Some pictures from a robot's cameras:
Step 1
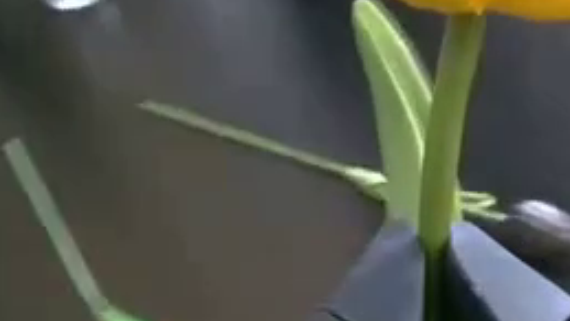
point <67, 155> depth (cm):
56
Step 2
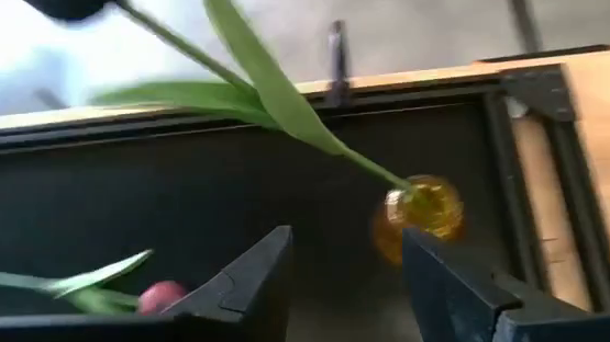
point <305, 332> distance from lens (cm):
31
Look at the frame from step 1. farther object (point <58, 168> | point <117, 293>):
point <58, 168>
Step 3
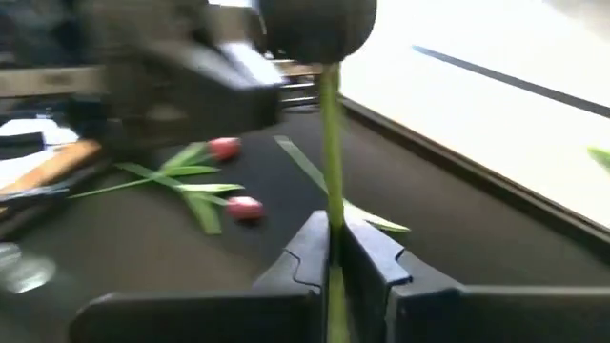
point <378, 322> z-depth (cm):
7
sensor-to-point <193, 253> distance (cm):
47
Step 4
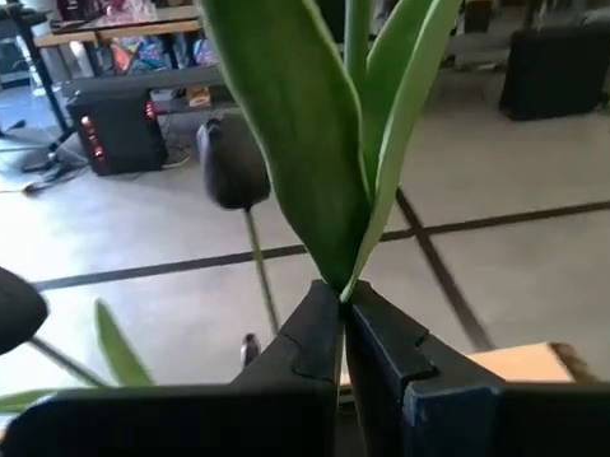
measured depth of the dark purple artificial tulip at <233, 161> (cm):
19
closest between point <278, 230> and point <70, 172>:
point <278, 230>
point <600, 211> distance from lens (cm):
205
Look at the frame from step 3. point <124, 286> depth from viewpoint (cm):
46
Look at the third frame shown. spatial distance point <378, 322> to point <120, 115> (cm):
12
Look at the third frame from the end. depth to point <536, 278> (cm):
29
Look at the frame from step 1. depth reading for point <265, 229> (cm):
48
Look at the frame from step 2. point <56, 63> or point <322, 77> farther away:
point <56, 63>
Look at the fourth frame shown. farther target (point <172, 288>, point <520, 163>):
point <520, 163>
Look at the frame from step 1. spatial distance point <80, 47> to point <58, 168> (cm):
13
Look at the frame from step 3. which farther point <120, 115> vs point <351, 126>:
point <351, 126>
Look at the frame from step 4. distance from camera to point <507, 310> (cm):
160
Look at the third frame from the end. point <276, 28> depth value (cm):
148
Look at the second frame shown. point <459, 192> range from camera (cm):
33
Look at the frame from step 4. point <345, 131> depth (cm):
9
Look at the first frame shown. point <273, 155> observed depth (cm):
51
